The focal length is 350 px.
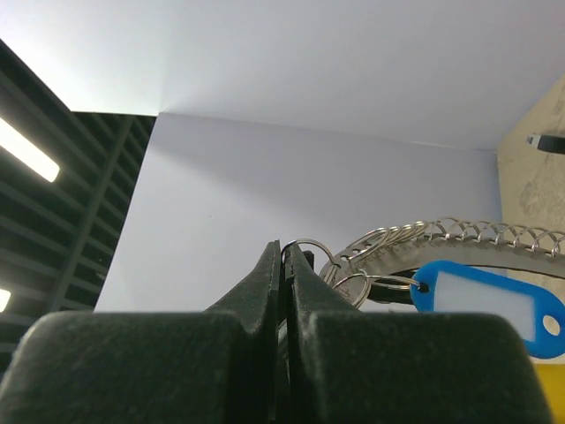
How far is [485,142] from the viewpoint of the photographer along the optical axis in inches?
35.15

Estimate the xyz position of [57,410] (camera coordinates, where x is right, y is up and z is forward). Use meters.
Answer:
(-0.020, -0.016, 0.029)

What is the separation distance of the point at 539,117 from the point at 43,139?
7.532ft

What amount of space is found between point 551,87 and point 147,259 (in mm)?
948

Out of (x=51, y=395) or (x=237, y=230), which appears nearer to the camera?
(x=51, y=395)

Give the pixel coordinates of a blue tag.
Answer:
(490, 305)

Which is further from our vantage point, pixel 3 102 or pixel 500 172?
pixel 3 102

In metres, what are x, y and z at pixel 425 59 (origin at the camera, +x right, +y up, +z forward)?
(0.274, 0.313, 0.683)

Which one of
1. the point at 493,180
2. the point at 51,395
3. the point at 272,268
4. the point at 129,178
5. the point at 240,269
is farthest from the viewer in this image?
the point at 129,178

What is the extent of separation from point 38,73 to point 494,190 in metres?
1.196

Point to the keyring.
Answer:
(459,237)

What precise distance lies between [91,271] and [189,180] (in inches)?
83.80

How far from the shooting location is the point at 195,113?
940 millimetres

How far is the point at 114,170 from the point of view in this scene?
249.4 centimetres

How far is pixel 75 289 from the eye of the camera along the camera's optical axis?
7.968 feet

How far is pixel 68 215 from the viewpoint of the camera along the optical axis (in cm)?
227.5

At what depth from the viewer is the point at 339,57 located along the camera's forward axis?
708 millimetres

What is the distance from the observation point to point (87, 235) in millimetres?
2348

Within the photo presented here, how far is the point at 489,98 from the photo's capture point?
0.753m
